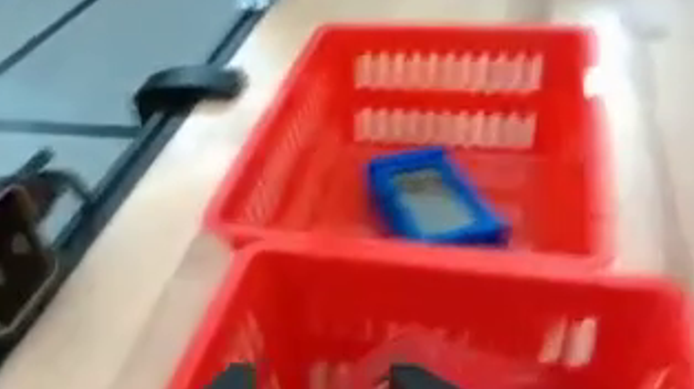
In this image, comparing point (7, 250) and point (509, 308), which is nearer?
point (509, 308)

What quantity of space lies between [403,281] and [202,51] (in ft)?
1.00

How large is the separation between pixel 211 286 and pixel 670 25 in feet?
1.02

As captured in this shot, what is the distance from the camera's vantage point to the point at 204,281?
27.3cm

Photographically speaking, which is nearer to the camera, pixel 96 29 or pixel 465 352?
pixel 465 352

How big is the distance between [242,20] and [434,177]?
248 millimetres

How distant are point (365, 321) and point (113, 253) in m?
0.14

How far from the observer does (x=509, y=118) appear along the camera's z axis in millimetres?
318

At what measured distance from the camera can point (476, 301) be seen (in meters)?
0.19

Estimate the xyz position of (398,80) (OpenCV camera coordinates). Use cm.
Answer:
(2.1, -4.8, 32.3)

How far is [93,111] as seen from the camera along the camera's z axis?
85.97 inches

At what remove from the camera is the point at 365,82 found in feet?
1.07

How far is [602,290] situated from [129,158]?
9.73 inches

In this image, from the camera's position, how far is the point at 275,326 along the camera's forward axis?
0.650 feet

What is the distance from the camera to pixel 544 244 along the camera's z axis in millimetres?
269

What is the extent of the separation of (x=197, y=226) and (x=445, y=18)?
0.24m

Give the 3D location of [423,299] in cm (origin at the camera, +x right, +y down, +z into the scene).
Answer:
(1.9, 2.8, 19.0)

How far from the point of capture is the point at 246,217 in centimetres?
23.3

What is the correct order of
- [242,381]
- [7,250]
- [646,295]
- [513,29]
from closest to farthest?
1. [242,381]
2. [646,295]
3. [7,250]
4. [513,29]

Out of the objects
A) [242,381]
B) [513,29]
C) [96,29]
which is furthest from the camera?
[96,29]

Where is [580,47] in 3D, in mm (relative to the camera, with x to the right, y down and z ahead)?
(87, -55, 294)

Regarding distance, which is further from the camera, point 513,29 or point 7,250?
point 513,29

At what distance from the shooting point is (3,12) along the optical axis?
296.7 centimetres
